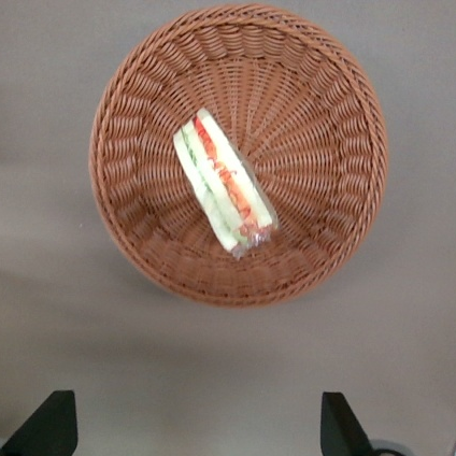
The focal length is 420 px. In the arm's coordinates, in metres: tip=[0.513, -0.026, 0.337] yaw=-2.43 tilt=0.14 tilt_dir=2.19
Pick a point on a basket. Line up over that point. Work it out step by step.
Basket: at (327, 119)
Going straight down, the gripper lands at: (223, 221)
Gap right in the picture ≈ 0.110 m
Gap up in the picture ≈ 0.110 m
Picture right, in the arm's axes = (cos(yaw), sin(yaw)) = (cos(-2.43), sin(-2.43)) = (-0.757, -0.653)
Picture up, in the arm's axes = (-sin(yaw), cos(yaw)) = (0.653, -0.757)
Move = gap right * picture right + gap up * picture up = 0.110 * (-0.757, -0.653) + 0.110 * (0.653, -0.757) = (-0.011, -0.155) m
New position = tip + move = (0.513, -0.026) + (-0.011, -0.155) = (0.502, -0.181) m
Distance to move = sqrt((-0.011)^2 + (-0.155)^2) = 0.155 m
Already lined up (within 0.02 m)? 0.155 >= 0.02, so no
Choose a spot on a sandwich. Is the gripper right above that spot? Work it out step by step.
Sandwich: at (225, 181)
Going straight down, the gripper lands at: (223, 221)
Gap right in the picture ≈ 0.005 m
Gap up in the picture ≈ 0.056 m
Picture right, in the arm's axes = (cos(yaw), sin(yaw)) = (cos(-2.43), sin(-2.43)) = (-0.757, -0.653)
Picture up, in the arm's axes = (-sin(yaw), cos(yaw)) = (0.653, -0.757)
Move = gap right * picture right + gap up * picture up = 0.005 * (-0.757, -0.653) + 0.056 * (0.653, -0.757) = (0.033, -0.046) m
New position = tip + move = (0.513, -0.026) + (0.033, -0.046) = (0.546, -0.072) m
Distance to move = sqrt(0.033^2 + (-0.046)^2) = 0.057 m
Lined up (within 0.02 m)? 0.057 >= 0.02, so no
